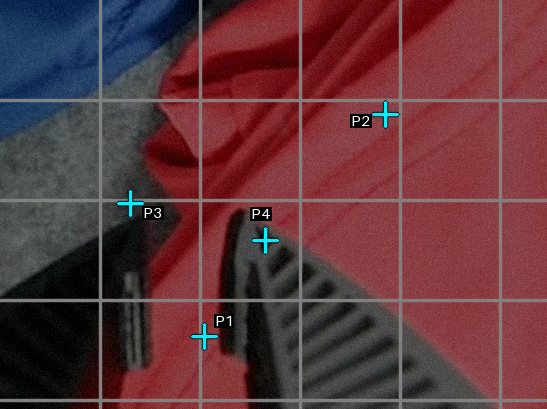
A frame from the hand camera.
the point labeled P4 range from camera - 12.4 cm.
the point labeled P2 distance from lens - 15.5 cm.
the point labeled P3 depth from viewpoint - 19.3 cm.
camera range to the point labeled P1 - 17.4 cm.
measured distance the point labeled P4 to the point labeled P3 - 7.4 cm.
